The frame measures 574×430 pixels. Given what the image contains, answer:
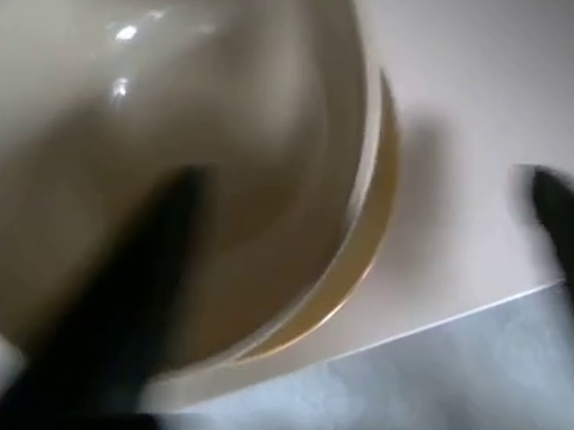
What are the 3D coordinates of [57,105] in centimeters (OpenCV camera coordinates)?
(-8.0, -3.9, 18.4)

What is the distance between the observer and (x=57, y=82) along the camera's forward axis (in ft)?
0.597

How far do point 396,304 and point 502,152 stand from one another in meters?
0.066

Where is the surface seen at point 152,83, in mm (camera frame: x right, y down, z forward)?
(-48, -48, 188)

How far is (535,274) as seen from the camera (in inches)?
6.61

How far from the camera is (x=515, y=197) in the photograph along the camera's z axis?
17.1cm

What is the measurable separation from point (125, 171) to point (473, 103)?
0.129m

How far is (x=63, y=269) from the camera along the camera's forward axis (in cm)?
17.7

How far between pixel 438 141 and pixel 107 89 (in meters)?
0.122

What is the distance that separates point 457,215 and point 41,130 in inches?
5.83

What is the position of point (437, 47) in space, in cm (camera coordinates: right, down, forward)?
(5.5, -6.2, 18.2)

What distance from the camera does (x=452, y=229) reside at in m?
0.179

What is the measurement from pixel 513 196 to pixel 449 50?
58mm

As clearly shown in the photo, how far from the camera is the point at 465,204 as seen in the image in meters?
0.177

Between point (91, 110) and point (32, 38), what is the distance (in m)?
0.030

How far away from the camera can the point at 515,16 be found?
172 mm

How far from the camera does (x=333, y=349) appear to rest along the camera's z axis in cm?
19.5

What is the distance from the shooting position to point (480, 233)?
175 mm
